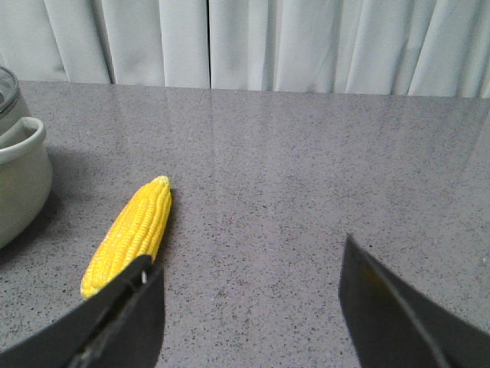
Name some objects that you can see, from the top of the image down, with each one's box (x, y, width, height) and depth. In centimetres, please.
- gray pot: [0, 117, 52, 131], 37.4 cm
- yellow corn cob: [80, 176, 92, 123], 35.6 cm

